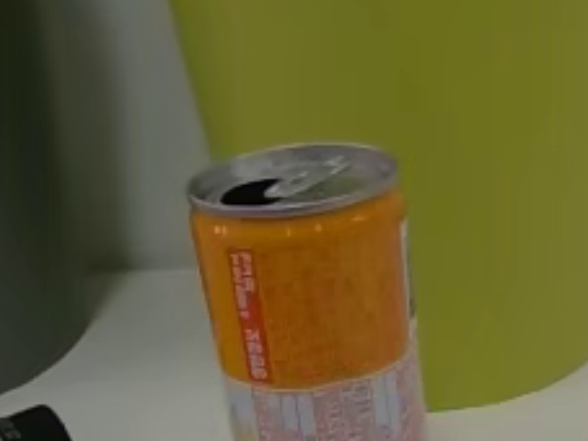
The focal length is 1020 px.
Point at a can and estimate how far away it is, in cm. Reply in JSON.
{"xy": [306, 284], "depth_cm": 23.0}
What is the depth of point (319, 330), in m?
0.236
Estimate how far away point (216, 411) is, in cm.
42.1
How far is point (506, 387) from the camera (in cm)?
40.6
